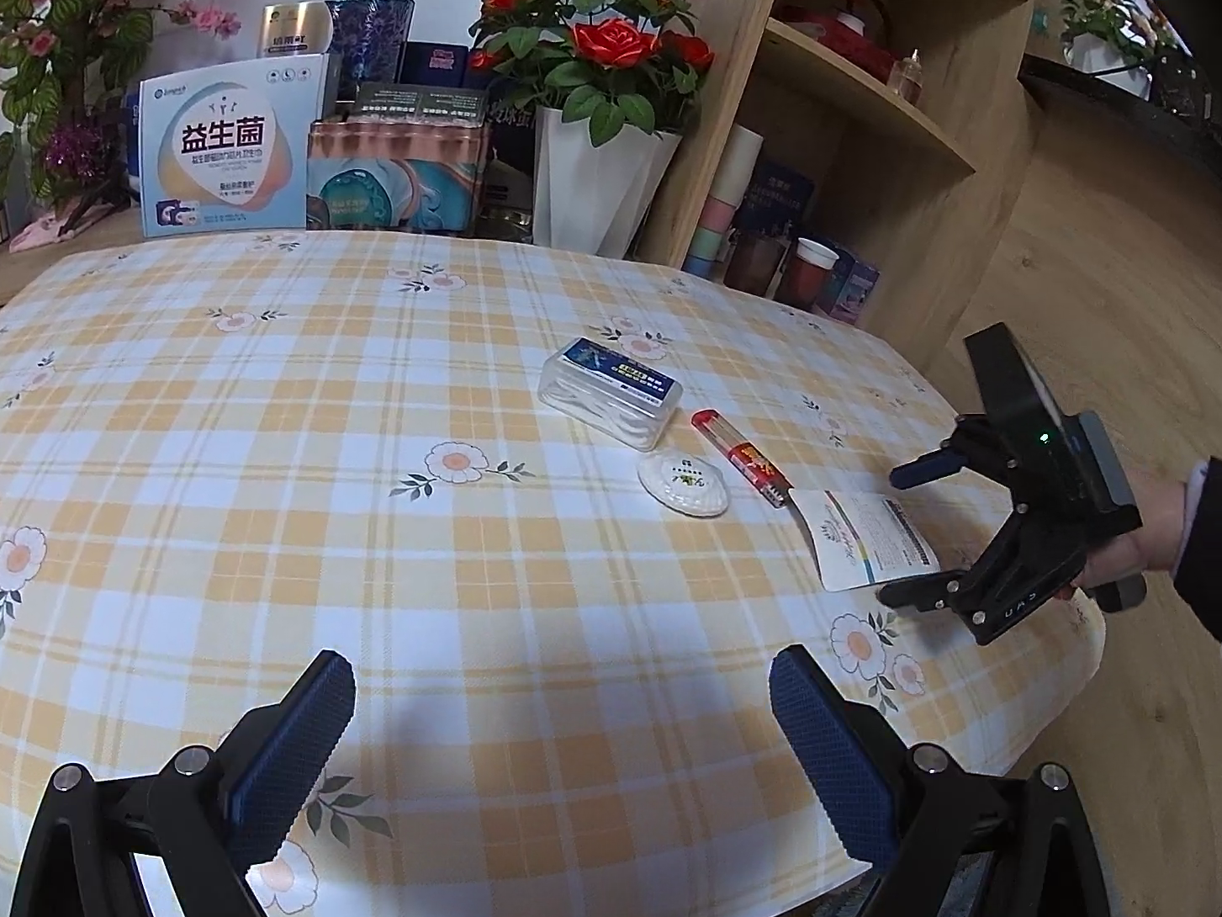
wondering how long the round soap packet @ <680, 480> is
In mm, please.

52 millimeters

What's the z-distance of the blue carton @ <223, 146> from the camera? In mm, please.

421 millimeters

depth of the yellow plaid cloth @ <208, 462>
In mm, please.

215 millimeters

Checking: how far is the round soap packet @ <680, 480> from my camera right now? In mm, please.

264 millimeters

